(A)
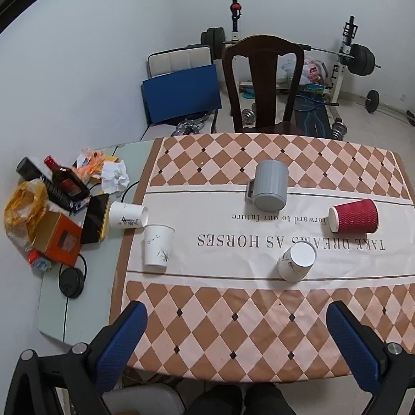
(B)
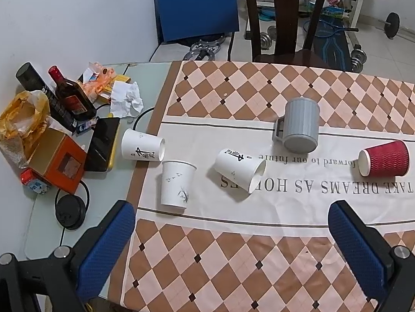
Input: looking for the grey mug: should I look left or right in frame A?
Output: Right
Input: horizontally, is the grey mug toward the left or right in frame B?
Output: Right
